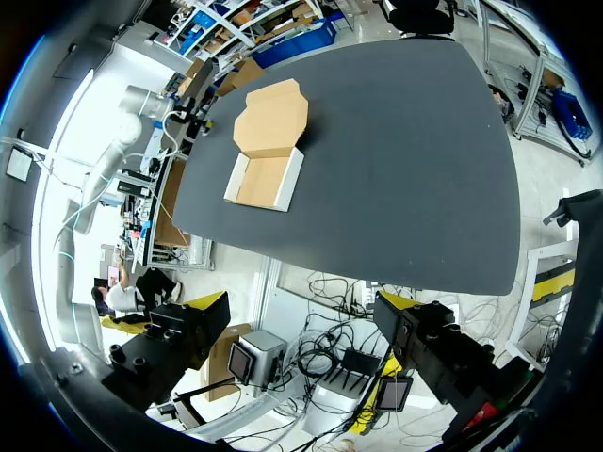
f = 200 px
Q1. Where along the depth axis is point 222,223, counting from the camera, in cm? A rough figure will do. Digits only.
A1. 56

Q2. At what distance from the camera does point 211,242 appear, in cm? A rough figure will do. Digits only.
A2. 182

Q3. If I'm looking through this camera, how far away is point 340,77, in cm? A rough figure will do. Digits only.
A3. 43

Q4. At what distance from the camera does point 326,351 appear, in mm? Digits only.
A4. 921

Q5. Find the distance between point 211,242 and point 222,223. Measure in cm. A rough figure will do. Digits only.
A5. 143

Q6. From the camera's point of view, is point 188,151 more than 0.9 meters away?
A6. yep

